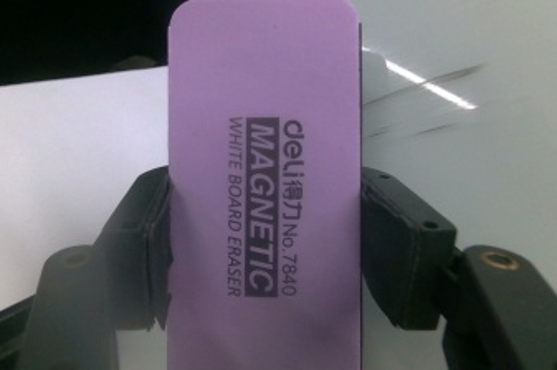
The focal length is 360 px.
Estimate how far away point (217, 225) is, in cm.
8.9
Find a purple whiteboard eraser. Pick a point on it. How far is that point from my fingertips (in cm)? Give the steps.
Where the fingertips would meet: pixel (257, 192), depth ≈ 11.2 cm
Purple whiteboard eraser: pixel (265, 98), depth ≈ 8.8 cm
Ahead = object depth − fingertip depth = 8.8 − 11.2 = -2.4 cm
Right of the fingertips ≈ 0.0 cm
Down from the fingertips ≈ -2.4 cm
Distance = √(ahead² + right² + down²) = √((-2.4)² + 0.0² + (-2.4)²) = 3.4 cm
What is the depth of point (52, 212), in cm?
26.8
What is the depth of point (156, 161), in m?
0.344
